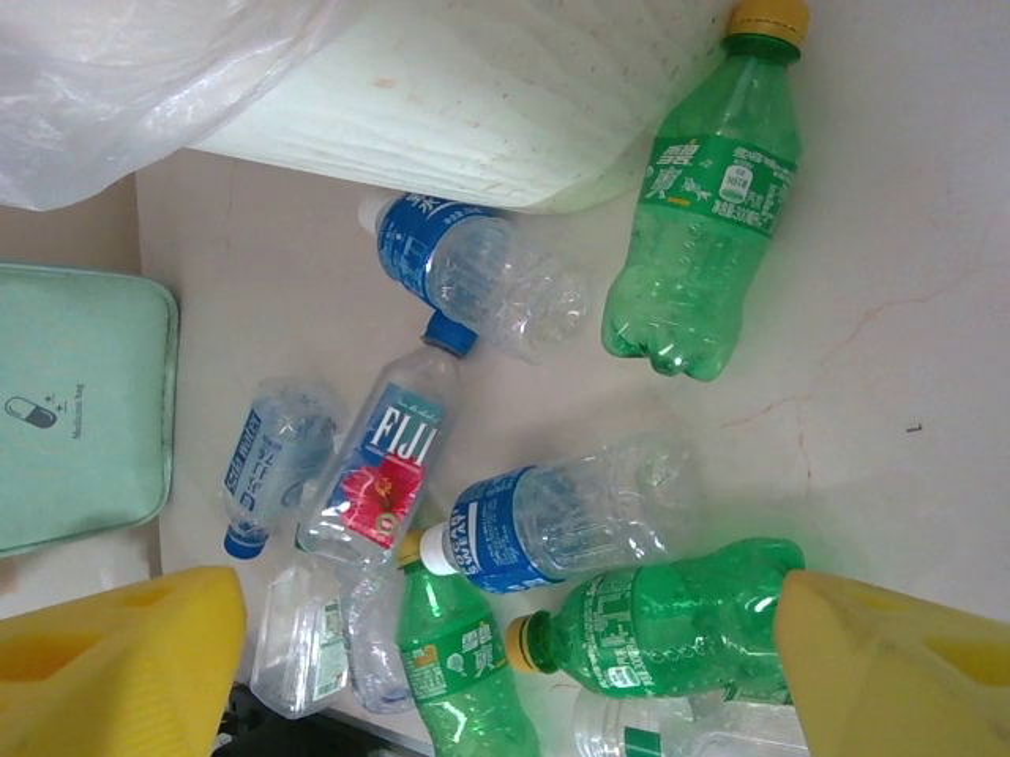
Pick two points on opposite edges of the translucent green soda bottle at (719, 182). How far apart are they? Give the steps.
Physical span ≈ 5.9 cm
Endpoints: (650, 158), (782, 204)
Span in the image = √((782 − 650)² + (204 − 158)²) = 140 px
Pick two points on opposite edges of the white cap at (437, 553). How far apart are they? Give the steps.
Physical span ≈ 2.7 cm
Endpoints: (431, 528), (442, 574)
Span in the image = √((442 − 431)² + (574 − 528)²) = 47 px
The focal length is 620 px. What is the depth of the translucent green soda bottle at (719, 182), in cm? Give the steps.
Depth = focal length × physical span ÷ span in the image = 620 × 5.9 ÷ 140 = 26.1 cm
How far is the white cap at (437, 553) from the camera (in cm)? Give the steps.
Depth = focal length × physical span ÷ span in the image = 620 × 2.7 ÷ 47 = 35.6 cm
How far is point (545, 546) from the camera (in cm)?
29.6
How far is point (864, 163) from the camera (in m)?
0.265
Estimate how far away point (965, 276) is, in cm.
24.5
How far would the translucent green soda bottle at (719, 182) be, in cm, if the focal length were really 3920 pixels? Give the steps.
Depth = focal length × physical span ÷ span in the image = 3920 × 5.9 ÷ 140 = 165.2 cm
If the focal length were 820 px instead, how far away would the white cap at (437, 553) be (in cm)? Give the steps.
Depth = focal length × physical span ÷ span in the image = 820 × 2.7 ÷ 47 = 47.1 cm
